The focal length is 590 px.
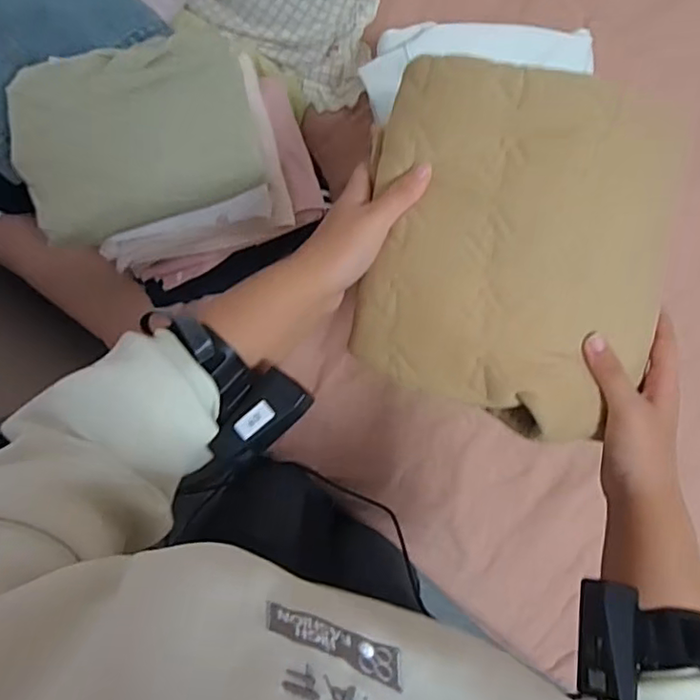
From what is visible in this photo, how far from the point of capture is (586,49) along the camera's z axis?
678 mm

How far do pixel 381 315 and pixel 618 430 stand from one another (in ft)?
0.605

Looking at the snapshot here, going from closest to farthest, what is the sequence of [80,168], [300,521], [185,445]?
1. [185,445]
2. [80,168]
3. [300,521]

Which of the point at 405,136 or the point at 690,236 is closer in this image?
the point at 405,136

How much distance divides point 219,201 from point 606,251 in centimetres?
39.7

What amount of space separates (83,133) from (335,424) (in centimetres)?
45.5

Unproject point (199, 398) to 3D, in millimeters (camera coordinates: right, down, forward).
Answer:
(-93, 30, 362)

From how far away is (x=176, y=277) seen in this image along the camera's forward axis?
719mm

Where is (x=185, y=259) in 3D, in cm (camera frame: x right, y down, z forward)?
(-20.0, -10.9, 71.7)

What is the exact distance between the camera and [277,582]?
0.256 m

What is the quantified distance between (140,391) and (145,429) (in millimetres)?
22

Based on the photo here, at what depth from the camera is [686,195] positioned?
773 millimetres

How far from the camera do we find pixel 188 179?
2.005 ft

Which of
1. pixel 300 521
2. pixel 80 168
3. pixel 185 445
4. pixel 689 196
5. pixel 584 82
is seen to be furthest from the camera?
pixel 689 196

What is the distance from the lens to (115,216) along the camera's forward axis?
2.039 ft

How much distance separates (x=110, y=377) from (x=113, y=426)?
0.031 metres

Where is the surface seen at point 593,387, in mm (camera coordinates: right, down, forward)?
(173, 27, 418)

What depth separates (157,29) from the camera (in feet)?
2.251

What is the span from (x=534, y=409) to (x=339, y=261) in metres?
0.170

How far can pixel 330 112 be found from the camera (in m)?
0.761

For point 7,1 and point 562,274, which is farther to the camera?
point 7,1

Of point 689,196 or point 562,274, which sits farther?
point 689,196

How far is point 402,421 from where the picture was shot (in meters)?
0.805
